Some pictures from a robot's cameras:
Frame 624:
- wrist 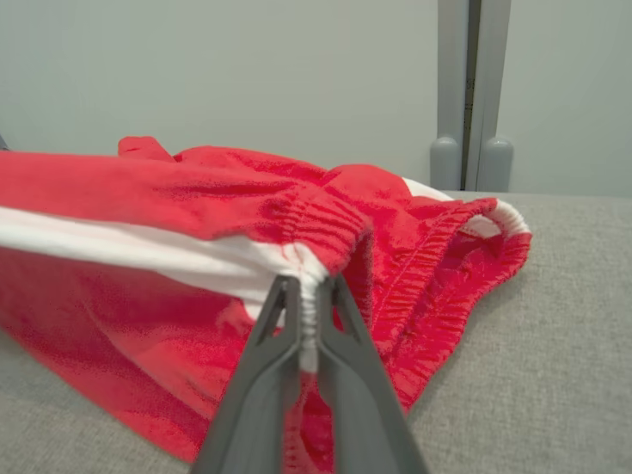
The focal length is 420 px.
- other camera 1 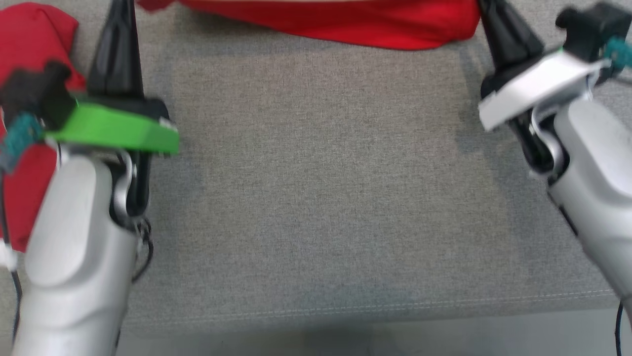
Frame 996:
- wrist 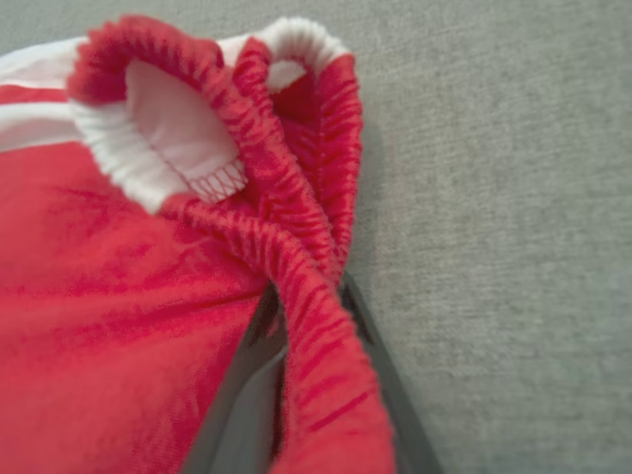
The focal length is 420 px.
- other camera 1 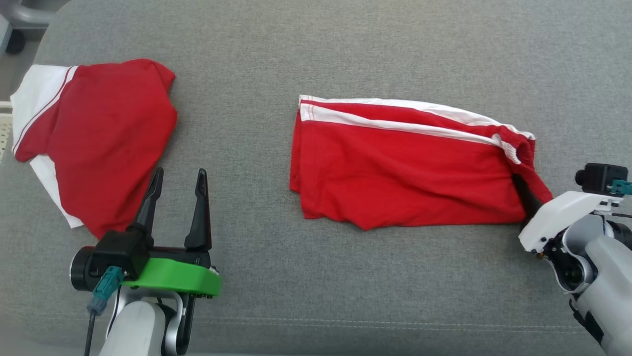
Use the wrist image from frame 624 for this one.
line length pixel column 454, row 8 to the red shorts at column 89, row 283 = 20.8in.
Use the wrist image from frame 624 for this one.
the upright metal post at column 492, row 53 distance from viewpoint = 20.7in.
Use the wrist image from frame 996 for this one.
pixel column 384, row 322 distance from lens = 3.6in.
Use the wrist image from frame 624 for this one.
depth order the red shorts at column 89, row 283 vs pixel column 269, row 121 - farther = Pixel column 269, row 121.
